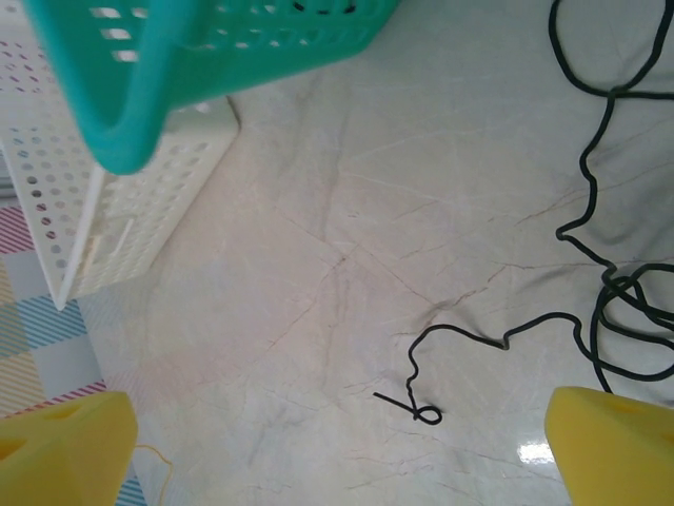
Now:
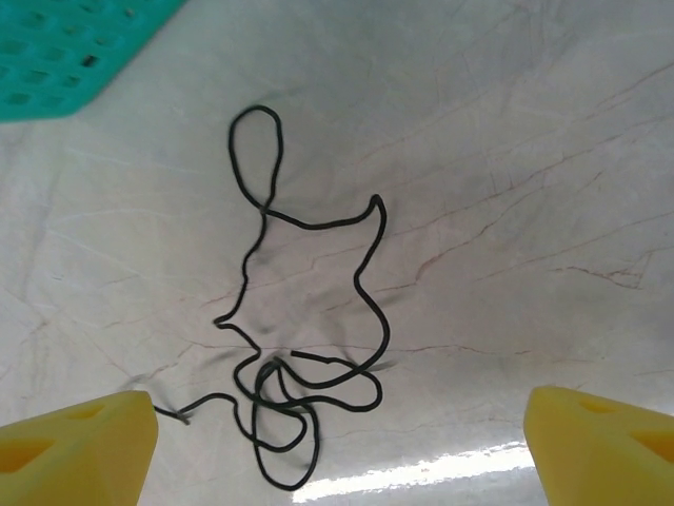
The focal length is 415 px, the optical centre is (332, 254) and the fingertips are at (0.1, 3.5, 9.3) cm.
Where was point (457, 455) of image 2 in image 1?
out of view
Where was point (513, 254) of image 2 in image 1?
out of view
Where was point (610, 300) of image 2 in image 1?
out of view
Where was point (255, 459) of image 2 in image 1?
[599, 384]
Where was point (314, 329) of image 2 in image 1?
out of view
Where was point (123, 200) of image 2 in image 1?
[416, 127]
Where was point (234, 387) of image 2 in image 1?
[568, 309]
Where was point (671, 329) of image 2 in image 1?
out of view
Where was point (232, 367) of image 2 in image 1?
[560, 287]
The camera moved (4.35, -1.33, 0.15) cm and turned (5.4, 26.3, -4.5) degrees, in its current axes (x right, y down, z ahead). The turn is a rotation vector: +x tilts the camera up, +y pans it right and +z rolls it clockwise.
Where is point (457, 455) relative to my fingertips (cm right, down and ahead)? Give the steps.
Match in image 1: out of view, so can't triangulate
Depth ≈ 12.9 cm
Right of the camera = (x − centre x) × depth ÷ focal length = (457 − 332) × 12.9 ÷ 415 = 3.9 cm
Down from the camera = (y − centre y) × depth ÷ focal length = (455 − 254) × 12.9 ÷ 415 = 6.2 cm
From the fingertips = (right, down, depth) − fingertips = (3.9, 6.2, 12.9) − (0.1, 3.5, 9.3) = (3.8, 2.7, 3.6) cm
Between the fingers? no
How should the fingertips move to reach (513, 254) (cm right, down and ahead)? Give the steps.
Match in image 1: out of view, so can't triangulate
Depth ≈ 11.8 cm
Right of the camera = (x − centre x) × depth ÷ focal length = (513 − 332) × 11.8 ÷ 415 = 5.1 cm
Down from the camera = (y − centre y) × depth ÷ focal length = (254 − 254) × 11.8 ÷ 415 = 0.0 cm
From the fingertips = (right, down, depth) − fingertips = (5.1, 0.0, 11.8) − (0.1, 3.5, 9.3) = (5.0, -3.5, 2.5) cm
Between the fingers? no
